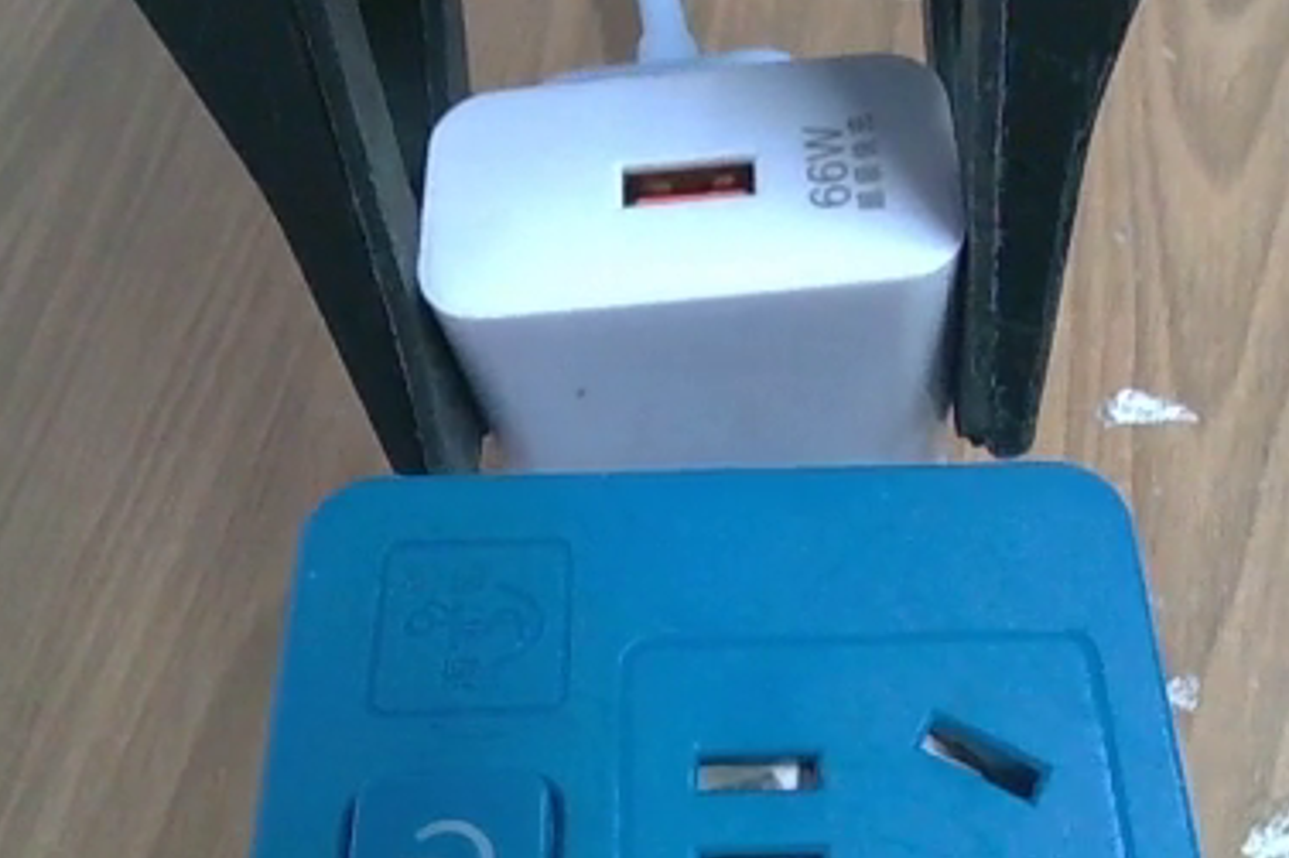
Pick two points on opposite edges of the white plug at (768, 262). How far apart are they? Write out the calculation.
True size ~ 4.8 cm
Edges: (421, 273), (958, 256)
Apparent size = sqrt((958 - 421)**2 + (273 - 256)**2) = 537 px
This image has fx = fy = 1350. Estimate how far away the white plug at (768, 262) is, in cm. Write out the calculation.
Depth = focal length * true size / apparent size = 1350 * 4.8 / 537 = 12.1 cm
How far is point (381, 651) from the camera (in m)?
0.090
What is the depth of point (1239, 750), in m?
0.181
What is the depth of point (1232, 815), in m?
0.177
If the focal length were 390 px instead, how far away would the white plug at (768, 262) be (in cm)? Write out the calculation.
Depth = focal length * true size / apparent size = 390 * 4.8 / 537 = 3.5 cm
